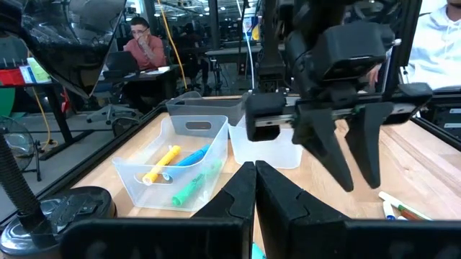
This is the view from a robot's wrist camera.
If a tag for the gripper must sit beside it facing away from the yellow marker located at column 149, row 178, should it go on the gripper's right or left side? Answer: right
Say the yellow marker located at column 149, row 178 is blown rightward. Does it drift toward the middle or the edge of the image? Answer: the middle
